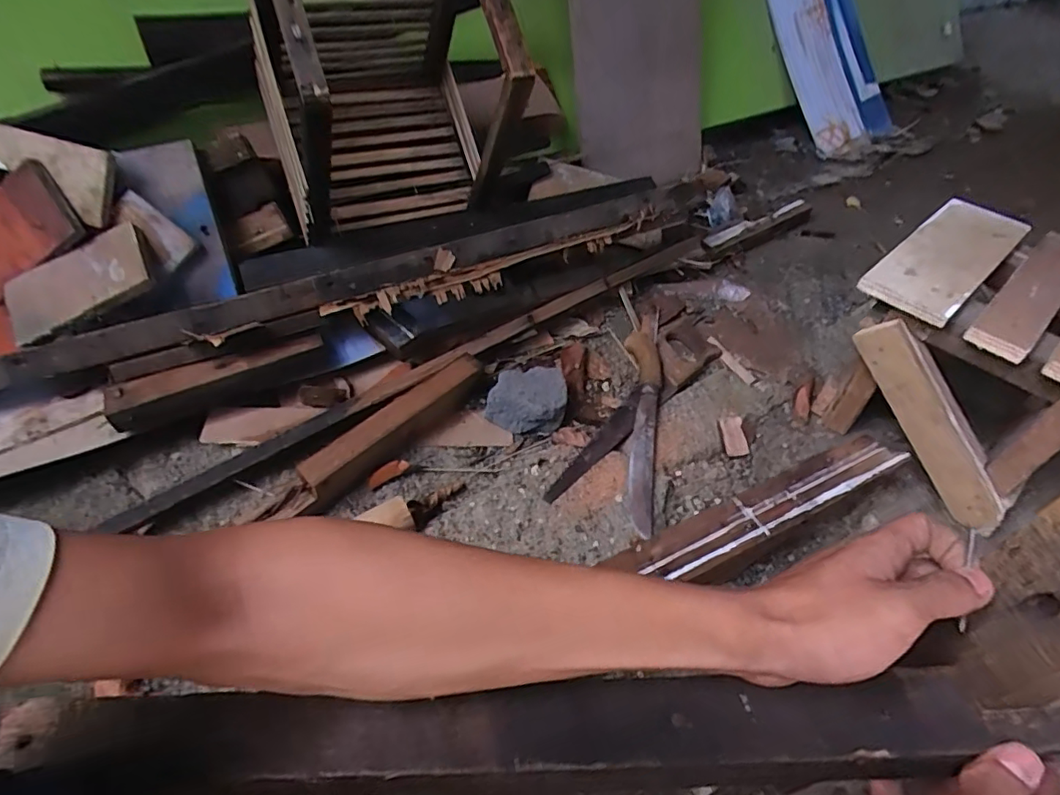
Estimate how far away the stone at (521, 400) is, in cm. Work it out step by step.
Edge pixels: (486, 399), (568, 399)
Actual size ≈ 12.1 cm
Size in pixels = 568 - 486 = 82 px
Focal length ≈ 560 px
Depth = focal length × actual size / size in pixels = 560 × 12.1 / 82 = 82.6 cm
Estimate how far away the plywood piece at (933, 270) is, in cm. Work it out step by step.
Edge pixels: (857, 287), (1031, 227)
Actual size ≈ 23.3 cm
Size in pixels = √((1031 - 857)² + (287 - 227)²) = 184 px
Depth = focal length × actual size / size in pixels = 560 × 23.3 / 184 = 70.9 cm
